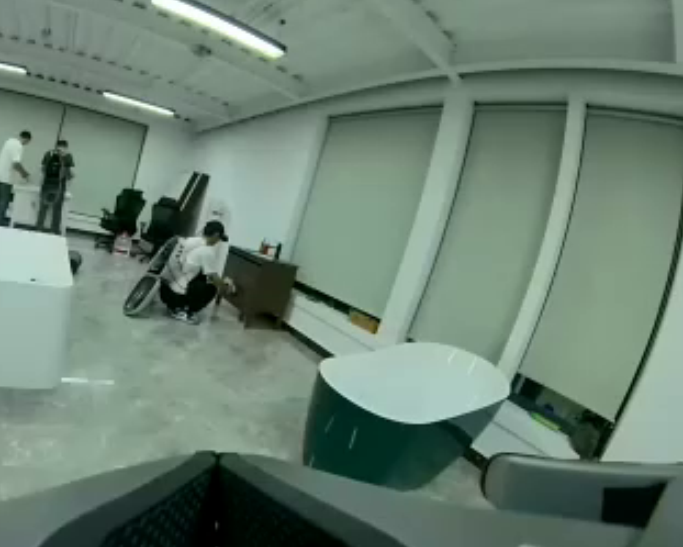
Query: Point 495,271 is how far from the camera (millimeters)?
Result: 2489
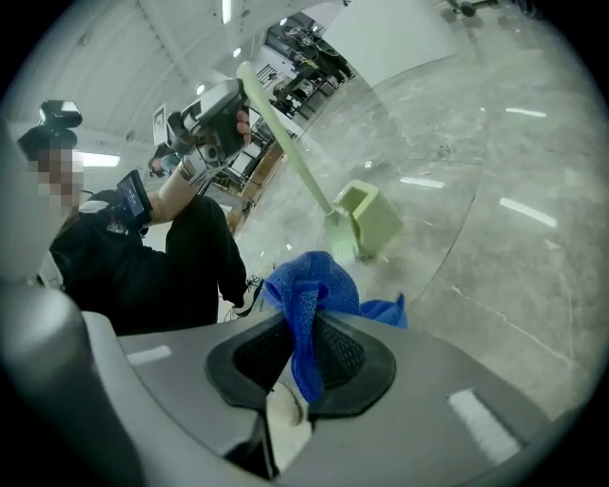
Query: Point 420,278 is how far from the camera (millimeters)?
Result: 200
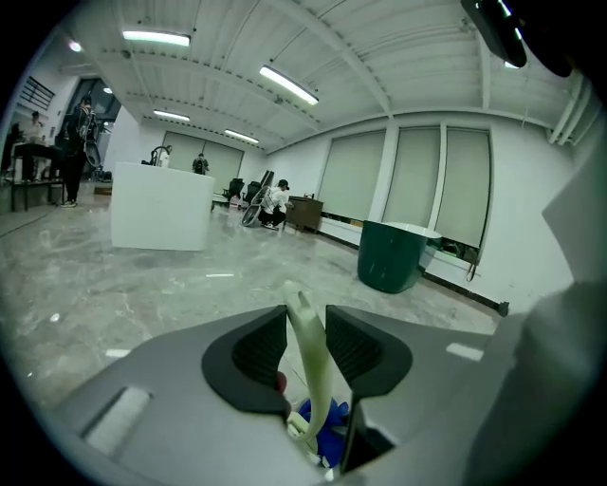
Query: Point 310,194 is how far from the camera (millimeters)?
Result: 3546
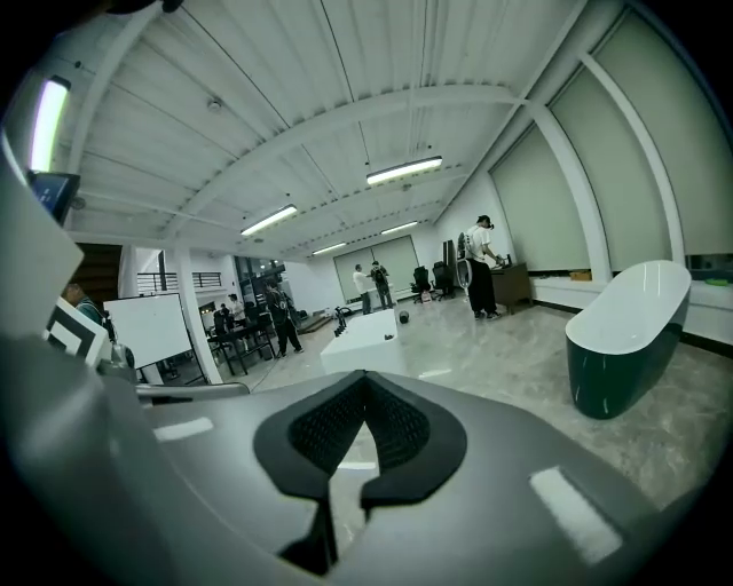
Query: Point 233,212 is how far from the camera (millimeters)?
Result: 2292
